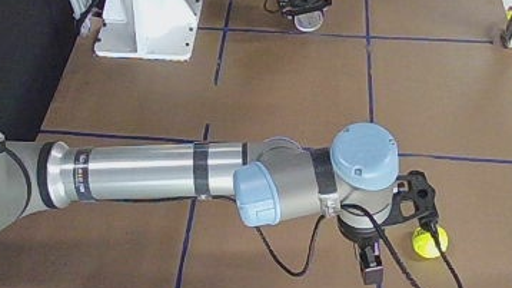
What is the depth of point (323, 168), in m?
0.603
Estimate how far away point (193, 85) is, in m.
1.356
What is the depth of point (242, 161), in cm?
72.7
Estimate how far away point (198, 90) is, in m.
1.347
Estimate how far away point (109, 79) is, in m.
1.367
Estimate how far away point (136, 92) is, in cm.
134.3
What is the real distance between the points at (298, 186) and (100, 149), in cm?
30.7
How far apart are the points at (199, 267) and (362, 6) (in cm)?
91.3
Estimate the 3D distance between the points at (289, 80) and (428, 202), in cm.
72.7
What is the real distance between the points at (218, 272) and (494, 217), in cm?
60.2
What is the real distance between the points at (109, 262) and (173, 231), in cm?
14.3
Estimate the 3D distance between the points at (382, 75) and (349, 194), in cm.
84.3
